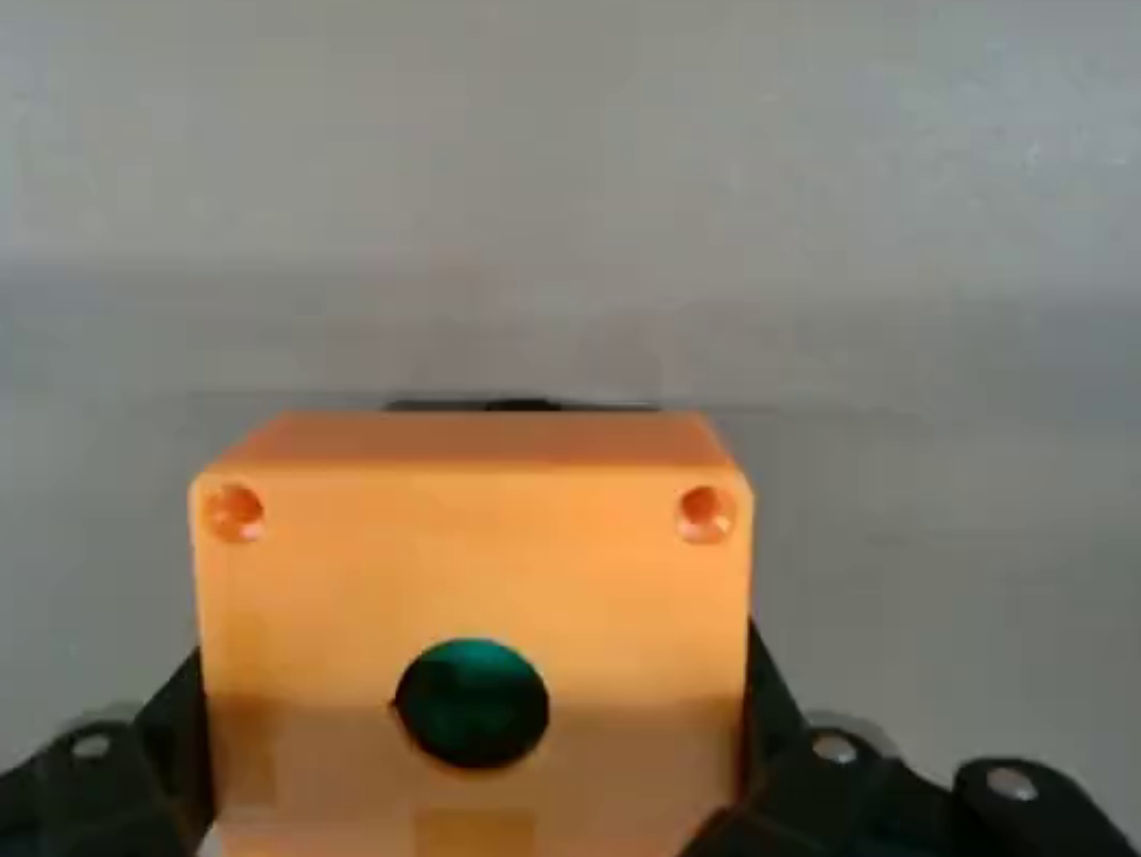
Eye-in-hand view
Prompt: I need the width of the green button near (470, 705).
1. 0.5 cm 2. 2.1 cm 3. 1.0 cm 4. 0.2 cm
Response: 2.

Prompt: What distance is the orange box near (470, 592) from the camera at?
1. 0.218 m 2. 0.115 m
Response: 2.

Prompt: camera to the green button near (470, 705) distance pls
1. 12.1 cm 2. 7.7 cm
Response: 1.

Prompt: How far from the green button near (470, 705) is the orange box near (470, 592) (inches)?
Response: 0.7 in

